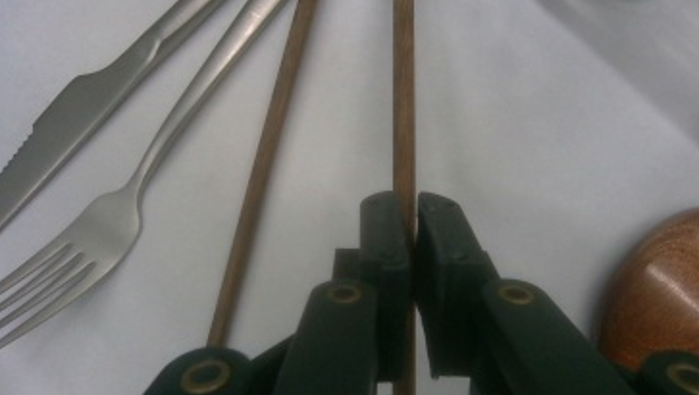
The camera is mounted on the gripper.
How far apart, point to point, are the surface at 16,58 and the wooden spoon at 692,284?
About 0.251 metres.

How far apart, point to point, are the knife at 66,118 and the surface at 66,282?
About 0.061 metres.

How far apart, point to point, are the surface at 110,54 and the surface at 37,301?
About 0.095 metres.

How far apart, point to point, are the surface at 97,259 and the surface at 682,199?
About 0.202 metres.

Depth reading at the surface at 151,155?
About 0.155 metres.

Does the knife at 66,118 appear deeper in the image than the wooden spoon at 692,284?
Yes.

